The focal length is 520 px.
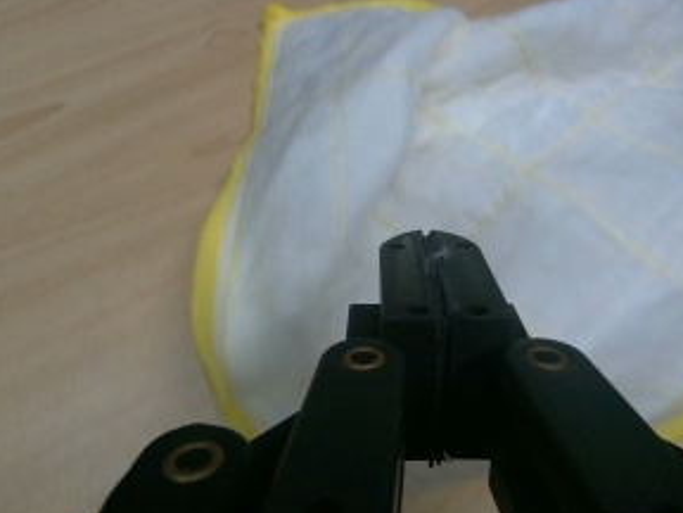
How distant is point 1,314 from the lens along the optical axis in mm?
169

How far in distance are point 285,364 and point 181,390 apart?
3.1 centimetres

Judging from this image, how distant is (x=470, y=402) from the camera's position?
0.081 metres

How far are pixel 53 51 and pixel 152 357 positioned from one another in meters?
0.158

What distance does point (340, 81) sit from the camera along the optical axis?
0.604 ft

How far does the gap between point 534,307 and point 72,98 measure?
199 mm

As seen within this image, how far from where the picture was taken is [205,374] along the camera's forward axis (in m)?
0.156

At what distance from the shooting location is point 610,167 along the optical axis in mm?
181

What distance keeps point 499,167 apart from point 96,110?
161mm

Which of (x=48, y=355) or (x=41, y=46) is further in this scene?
(x=41, y=46)

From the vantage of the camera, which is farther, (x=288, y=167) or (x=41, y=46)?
(x=41, y=46)

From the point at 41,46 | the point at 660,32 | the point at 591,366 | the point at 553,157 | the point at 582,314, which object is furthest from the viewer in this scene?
the point at 41,46

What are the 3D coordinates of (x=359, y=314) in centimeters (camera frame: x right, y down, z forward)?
(0.3, 1.1, 9.3)

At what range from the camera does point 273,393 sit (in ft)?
0.498

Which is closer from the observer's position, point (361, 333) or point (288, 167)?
point (361, 333)

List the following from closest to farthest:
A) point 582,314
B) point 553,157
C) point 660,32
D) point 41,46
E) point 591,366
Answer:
point 591,366
point 582,314
point 553,157
point 660,32
point 41,46

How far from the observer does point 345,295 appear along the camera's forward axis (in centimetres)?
16.5

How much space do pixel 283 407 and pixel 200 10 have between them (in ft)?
0.629

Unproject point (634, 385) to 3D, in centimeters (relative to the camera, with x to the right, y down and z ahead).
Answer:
(8.8, 3.9, 14.8)

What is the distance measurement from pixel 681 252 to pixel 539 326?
0.059m

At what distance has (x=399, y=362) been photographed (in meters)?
0.073

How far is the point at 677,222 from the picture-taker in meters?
0.172

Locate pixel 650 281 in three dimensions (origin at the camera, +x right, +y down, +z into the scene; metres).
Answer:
(0.103, 0.008, 0.164)
